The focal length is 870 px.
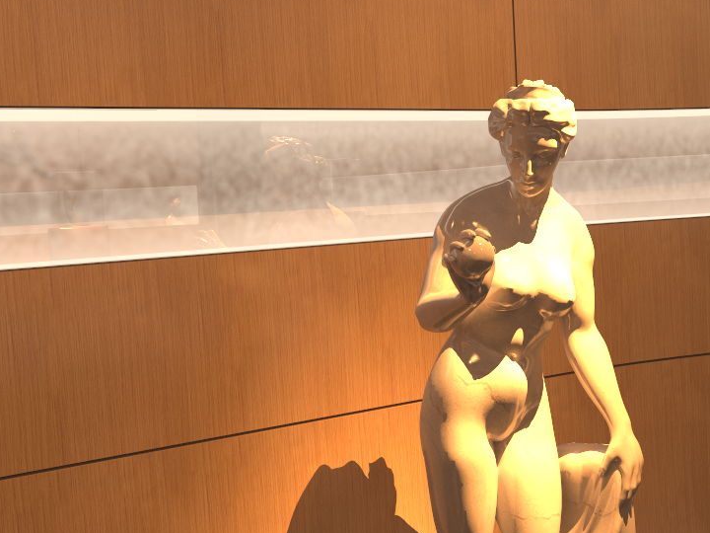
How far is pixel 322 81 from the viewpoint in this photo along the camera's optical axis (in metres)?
2.58

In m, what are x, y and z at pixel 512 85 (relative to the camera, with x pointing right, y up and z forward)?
(0.53, 0.61, 2.93)

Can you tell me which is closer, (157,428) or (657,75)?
(157,428)

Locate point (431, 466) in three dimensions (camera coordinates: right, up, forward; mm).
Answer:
(190, -498, 2198)

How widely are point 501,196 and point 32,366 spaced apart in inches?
49.4

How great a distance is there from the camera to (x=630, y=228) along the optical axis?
3185mm

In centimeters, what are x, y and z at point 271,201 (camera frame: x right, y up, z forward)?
(-24, 19, 251)

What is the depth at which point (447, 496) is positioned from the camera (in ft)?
7.14

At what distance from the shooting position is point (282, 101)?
2514mm

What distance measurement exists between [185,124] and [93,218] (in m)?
0.36

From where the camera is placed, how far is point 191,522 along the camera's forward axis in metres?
2.42

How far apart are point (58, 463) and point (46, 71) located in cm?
100

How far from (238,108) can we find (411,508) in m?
1.36

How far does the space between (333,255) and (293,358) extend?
0.33m

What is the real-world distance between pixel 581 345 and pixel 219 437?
1.02 metres

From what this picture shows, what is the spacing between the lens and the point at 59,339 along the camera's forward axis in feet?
7.31

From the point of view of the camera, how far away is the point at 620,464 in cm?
221

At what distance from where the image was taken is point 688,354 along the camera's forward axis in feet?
10.8

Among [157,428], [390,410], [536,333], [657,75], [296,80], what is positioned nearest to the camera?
[536,333]

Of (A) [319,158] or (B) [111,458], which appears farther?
(A) [319,158]

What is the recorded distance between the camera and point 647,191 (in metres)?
3.21

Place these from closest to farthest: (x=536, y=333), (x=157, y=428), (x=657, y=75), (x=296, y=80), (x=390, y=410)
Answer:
1. (x=536, y=333)
2. (x=157, y=428)
3. (x=296, y=80)
4. (x=390, y=410)
5. (x=657, y=75)

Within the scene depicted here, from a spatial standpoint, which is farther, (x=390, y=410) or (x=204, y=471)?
(x=390, y=410)
